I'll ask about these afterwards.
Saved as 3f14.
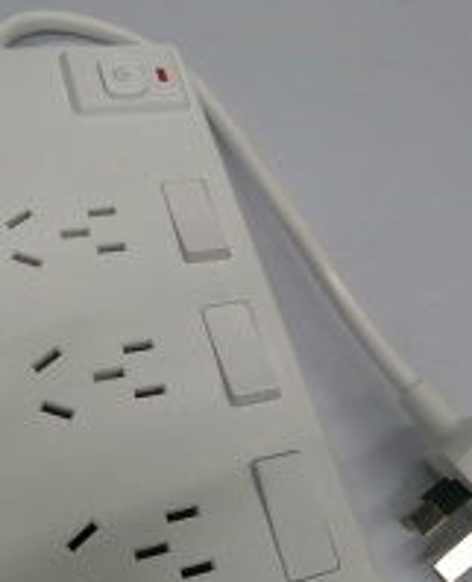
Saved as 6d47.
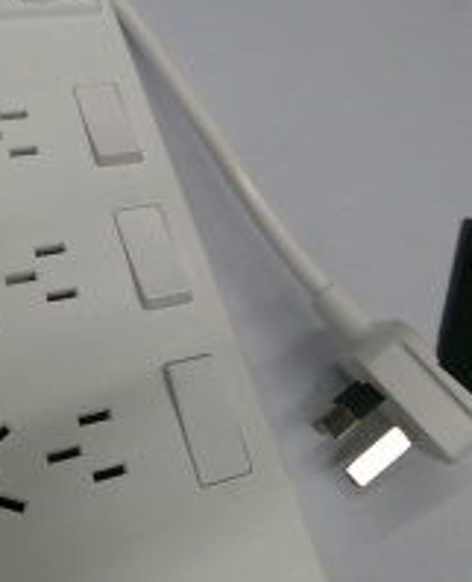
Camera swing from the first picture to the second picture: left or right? right
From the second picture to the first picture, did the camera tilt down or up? up
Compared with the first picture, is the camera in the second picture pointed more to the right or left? right
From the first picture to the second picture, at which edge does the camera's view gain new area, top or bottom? bottom
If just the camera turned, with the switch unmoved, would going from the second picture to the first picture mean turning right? no
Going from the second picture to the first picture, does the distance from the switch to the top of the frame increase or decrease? increase
